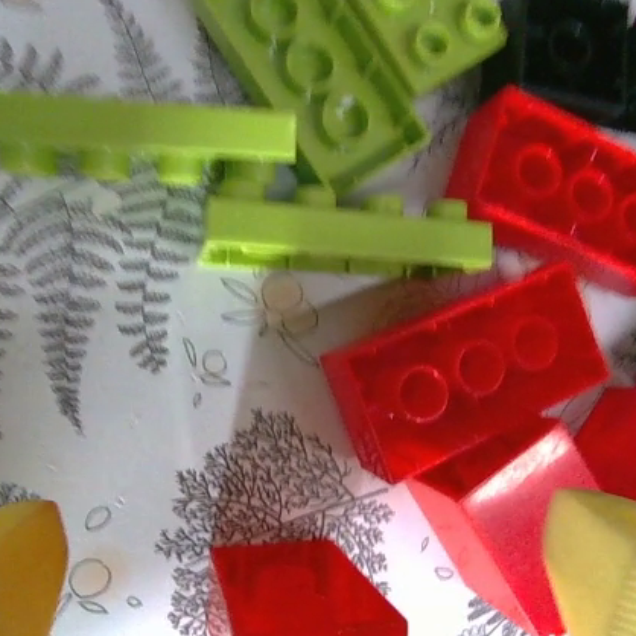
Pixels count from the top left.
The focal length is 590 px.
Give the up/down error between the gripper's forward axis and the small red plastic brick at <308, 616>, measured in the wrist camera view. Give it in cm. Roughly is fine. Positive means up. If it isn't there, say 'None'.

-3

